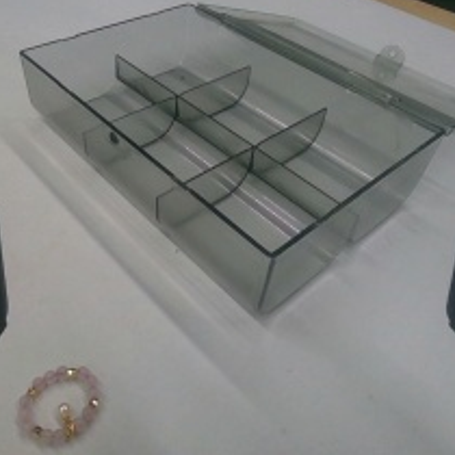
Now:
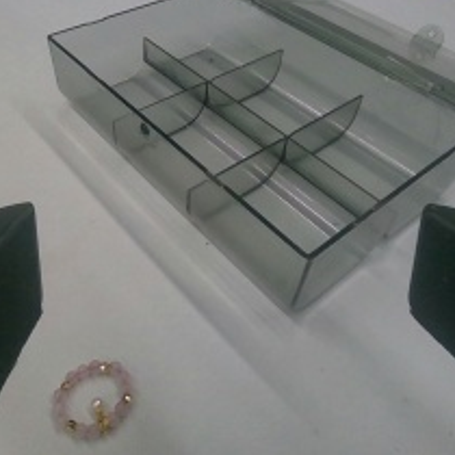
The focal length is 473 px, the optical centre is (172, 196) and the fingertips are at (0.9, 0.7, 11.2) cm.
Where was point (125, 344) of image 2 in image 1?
[93, 350]
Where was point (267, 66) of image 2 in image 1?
[235, 81]
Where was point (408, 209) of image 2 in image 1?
[371, 213]
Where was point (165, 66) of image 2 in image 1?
[138, 82]
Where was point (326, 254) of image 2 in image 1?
[288, 253]
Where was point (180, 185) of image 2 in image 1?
[150, 193]
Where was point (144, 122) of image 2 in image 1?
[112, 131]
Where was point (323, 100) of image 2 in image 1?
[290, 114]
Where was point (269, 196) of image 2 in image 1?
[238, 204]
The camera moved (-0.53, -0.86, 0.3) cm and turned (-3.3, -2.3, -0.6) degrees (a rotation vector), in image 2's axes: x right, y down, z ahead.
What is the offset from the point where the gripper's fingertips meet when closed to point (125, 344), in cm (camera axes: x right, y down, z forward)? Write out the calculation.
In image 1: (93, 350)
Lens distortion: small
Corrected for the turn = (93, 350) rotated by (3.3, 2.3, 0.6) degrees = (112, 319)
Shift in y = 319 - 344 = -25 px
Pixels from centre = 319 - 196 = 123 px
Depth = (focal length * move down - pixels from centre * move ahead) / shift = (473 * (-0.86) - 123 * 0.3) / (-25) = (-406.78 - 36.9) / (-25) = -443.68 / (-25) = 17.7 cm
Right of the camera = (x - centre x) * depth / focal length = (125 - 172) * 17.7 / 473 = -1.8 cm
Down from the camera = (y - centre y) * depth / focal length = (344 - 196) * 17.7 / 473 = 5.5 cm
Offset = (right, down, depth) - fingertips = (-1.8, 5.5, 17.7) - (0.9, 0.7, 11.2) = (-2.7, 4.8, 6.5) cm
Between the fingers? no
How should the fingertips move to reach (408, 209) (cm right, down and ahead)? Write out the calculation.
In image 1: (371, 213)
Lens distortion: small
Corrected for the turn = (371, 213) rotated by (3.3, 2.3, 0.6) degrees = (394, 188)
Shift in y = 188 - 209 = -21 px
Pixels from centre = 188 - 196 = -8 px
Depth = (focal length * move down - pixels from centre * move ahead) / shift = (473 * (-0.86) - (-8) * 0.3) / (-21) = (-406.78 - (-2.4)) / (-21) = -404.38 / (-21) = 19.3 cm
Right of the camera = (x - centre x) * depth / focal length = (408 - 172) * 19.3 / 473 = 9.6 cm
Down from the camera = (y - centre y) * depth / focal length = (209 - 196) * 19.3 / 473 = 0.5 cm
Offset = (right, down, depth) - fingertips = (9.6, 0.5, 19.3) - (0.9, 0.7, 11.2) = (8.7, -0.2, 8.1) cm
Between the fingers? no
